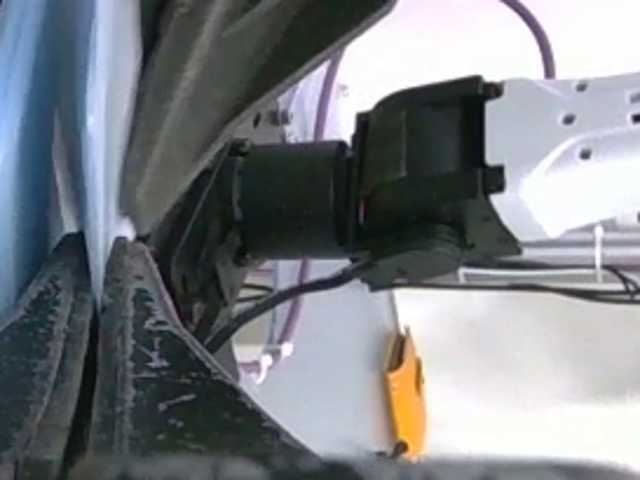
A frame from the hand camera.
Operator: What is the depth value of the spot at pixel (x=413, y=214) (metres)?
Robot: Maybe 0.486 metres.
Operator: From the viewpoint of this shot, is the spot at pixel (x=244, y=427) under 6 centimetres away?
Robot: no
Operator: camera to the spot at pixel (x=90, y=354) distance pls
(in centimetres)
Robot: Its depth is about 9.8 centimetres.
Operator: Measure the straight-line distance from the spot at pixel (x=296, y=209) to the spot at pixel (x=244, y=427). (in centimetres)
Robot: Roughly 43.7 centimetres.
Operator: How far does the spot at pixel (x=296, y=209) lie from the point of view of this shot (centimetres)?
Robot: 51.8 centimetres from the camera.
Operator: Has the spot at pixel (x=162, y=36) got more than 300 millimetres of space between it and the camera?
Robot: no
